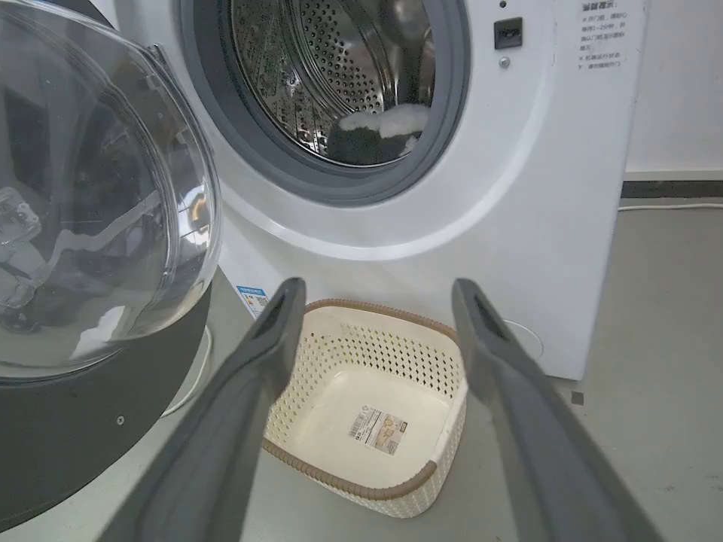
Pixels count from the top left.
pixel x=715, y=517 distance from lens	15.1 in
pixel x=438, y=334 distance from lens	19.9 in
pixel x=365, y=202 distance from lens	18.7 in
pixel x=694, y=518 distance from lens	15.3 in
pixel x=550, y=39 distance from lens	10.9 in
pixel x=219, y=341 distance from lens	32.2 in
